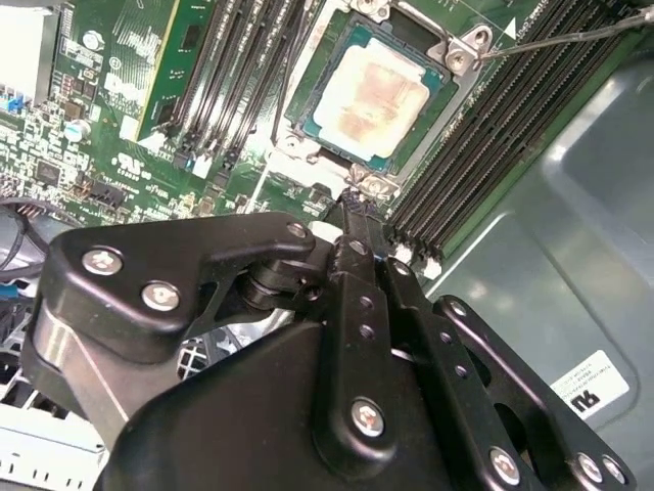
farther of pixel (431,265) and pixel (272,99): pixel (431,265)
depth difference (pixel (623,158) farther than pixel (227,388)): 4.1 in
pixel (570,46) distance from viewpoint: 6.9 in
camera range to pixel (512,207): 8.4 in
distance camera to pixel (142,183): 8.6 in
pixel (623,158) to pixel (431,265) dist: 4.0 in
measured distance pixel (142,183) to pixel (272,99): 3.4 in
